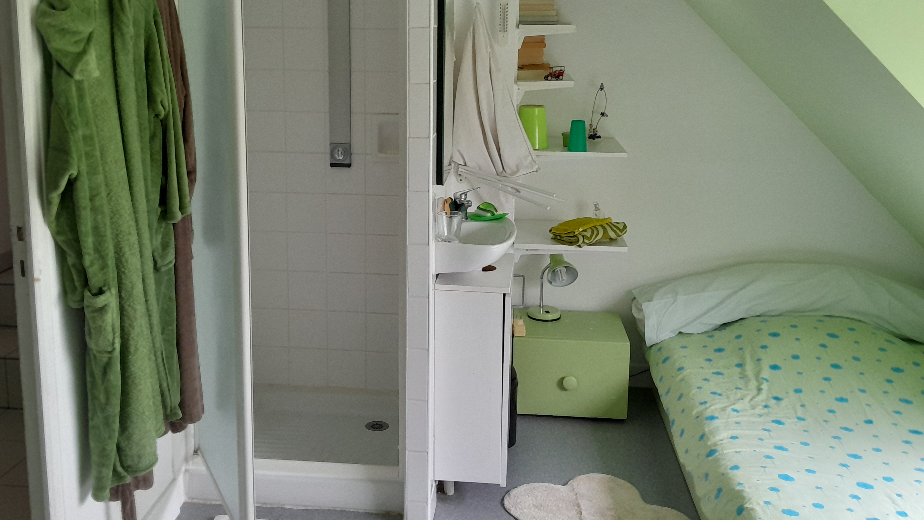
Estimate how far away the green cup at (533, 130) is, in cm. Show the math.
Opposite edges: (531, 104), (535, 150)
Actual size ≈ 16.8 cm
Size in pixels = sqrt((535 - 531)^2 + (150 - 104)^2) = 46 px
Focal length ≈ 840 px
Distance from the camera = focal length * actual size / size in pixels = 840 * 16.8 / 46 = 306.8 cm
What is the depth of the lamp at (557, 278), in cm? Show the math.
Opposite edges: (563, 254), (534, 319)
Actual size ≈ 28.9 cm
Size in pixels = sqrt((563 - 534)^2 + (319 - 254)^2) = 71 px
Distance from the camera = focal length * actual size / size in pixels = 840 * 28.9 / 71 = 341.9 cm
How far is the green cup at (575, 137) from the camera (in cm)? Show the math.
Opposite edges: (577, 119), (576, 151)
Actual size ≈ 11.6 cm
Size in pixels = sqrt((577 - 576)^2 + (151 - 119)^2) = 32 px
Distance from the camera = focal length * actual size / size in pixels = 840 * 11.6 / 32 = 304.5 cm
